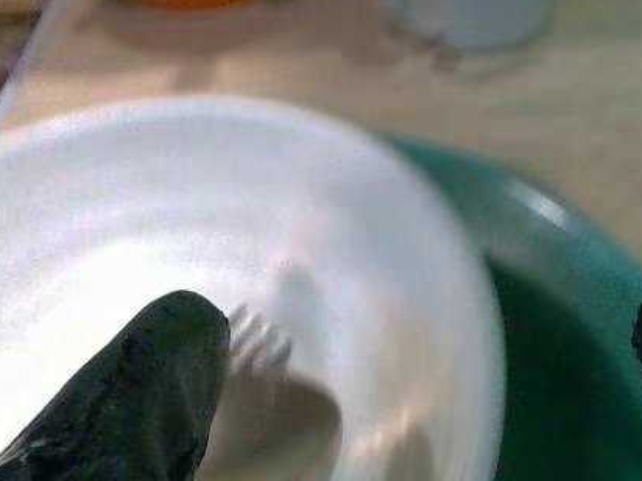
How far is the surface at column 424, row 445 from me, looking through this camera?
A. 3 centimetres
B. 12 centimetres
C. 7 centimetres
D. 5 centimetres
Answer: B
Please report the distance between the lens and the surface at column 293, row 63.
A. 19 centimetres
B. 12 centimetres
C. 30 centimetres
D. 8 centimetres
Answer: C
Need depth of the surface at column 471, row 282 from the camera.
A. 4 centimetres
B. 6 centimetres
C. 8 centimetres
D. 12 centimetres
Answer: D
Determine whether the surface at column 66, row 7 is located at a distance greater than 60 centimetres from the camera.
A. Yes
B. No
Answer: B
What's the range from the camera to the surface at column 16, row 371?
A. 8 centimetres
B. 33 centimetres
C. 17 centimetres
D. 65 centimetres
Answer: C
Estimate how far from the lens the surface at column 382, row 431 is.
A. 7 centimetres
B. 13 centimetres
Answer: B
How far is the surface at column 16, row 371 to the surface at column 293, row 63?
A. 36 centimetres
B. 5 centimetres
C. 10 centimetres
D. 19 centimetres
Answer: D
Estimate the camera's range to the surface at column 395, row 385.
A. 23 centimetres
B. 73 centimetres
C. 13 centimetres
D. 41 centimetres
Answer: C
